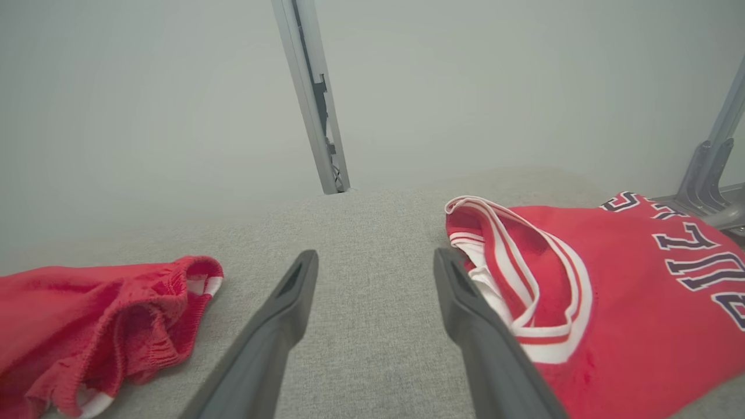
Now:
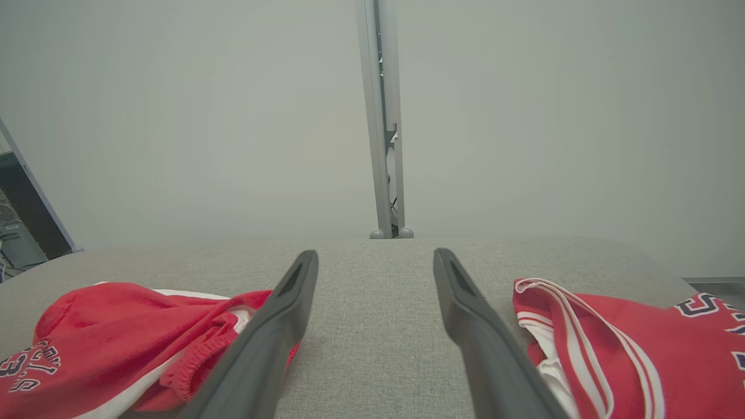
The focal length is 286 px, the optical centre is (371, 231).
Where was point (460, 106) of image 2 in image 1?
[389, 51]
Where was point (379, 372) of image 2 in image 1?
[311, 315]
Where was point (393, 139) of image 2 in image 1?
[322, 94]
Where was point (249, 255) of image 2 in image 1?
[172, 230]
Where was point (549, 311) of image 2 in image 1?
[480, 229]
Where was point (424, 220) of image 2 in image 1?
[370, 179]
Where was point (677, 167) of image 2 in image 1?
[601, 96]
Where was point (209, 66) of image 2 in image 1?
[100, 28]
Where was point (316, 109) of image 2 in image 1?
[233, 66]
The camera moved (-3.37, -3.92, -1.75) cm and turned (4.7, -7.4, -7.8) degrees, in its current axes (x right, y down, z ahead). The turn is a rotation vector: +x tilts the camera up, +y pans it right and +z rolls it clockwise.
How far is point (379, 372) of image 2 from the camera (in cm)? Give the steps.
Same point in image 1: (311, 315)
Lens distortion: small
Without the rotation = (311, 315) rotated by (-4.7, 7.4, 7.8) degrees = (335, 332)
Parallax in x = 335 - 379 = -44 px
Pixels from centre = 335 - 371 = -36 px
Depth = (focal length · move right - pixels from centre · move ahead) / parallax = (286 · (-3.37) - (-36) · (-1.75)) / (-44) = (-963.82 - 63) / (-44) = -1026.82 / (-44) = 23.3 cm
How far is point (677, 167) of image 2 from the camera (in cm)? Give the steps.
Same point in image 1: (601, 96)
Lens distortion: too large to triangulate
Estimated depth ≈ 59.7 cm
